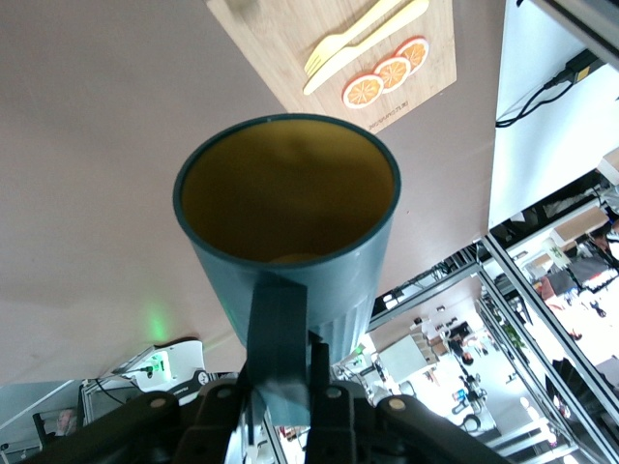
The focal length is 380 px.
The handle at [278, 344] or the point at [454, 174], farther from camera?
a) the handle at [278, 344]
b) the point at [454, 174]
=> b
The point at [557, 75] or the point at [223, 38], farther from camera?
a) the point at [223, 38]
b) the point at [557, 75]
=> b
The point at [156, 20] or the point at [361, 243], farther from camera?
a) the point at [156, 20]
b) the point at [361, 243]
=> a
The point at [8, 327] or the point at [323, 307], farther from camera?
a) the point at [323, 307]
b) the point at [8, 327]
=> b
